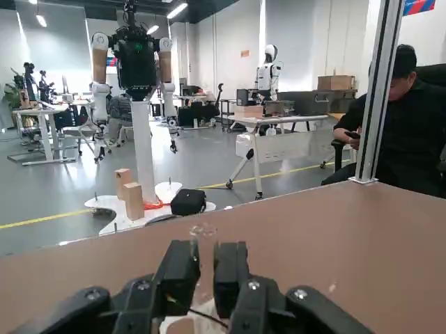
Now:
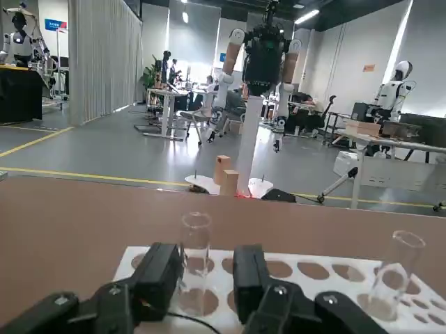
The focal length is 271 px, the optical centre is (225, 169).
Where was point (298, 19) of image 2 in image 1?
[170, 14]
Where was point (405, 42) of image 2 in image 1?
[268, 25]
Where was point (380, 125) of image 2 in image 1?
[263, 106]
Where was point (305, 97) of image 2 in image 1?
[195, 89]
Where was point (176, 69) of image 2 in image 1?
[47, 82]
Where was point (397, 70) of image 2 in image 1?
[266, 53]
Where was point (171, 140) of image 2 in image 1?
[61, 164]
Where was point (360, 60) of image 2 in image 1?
[236, 47]
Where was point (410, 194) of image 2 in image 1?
[302, 159]
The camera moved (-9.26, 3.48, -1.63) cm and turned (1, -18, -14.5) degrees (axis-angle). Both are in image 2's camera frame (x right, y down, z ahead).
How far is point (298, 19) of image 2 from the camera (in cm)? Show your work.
In image 1: (170, 14)
Lens distortion: small
Corrected for the turn = (170, 14) rotated by (-1, 18, 14.5) degrees = (295, 21)
Parallax in x = 295 - 298 = -3 px, too small to triangulate
Depth: about 635.9 cm
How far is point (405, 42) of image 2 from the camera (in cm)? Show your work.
In image 1: (268, 25)
Lens distortion: small
Corrected for the turn = (268, 25) rotated by (-1, 18, 14.5) degrees = (402, 41)
Parallax in x = 402 - 405 = -3 px, too small to triangulate
Depth: about 507.4 cm
